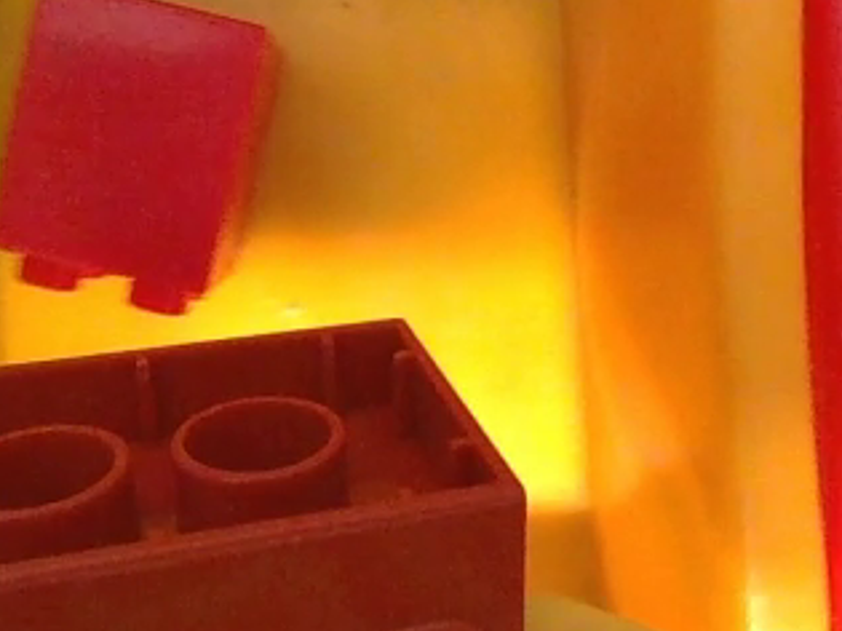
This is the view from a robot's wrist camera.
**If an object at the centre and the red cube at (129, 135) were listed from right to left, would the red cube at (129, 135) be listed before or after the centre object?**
after

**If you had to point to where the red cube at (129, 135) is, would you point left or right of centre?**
left

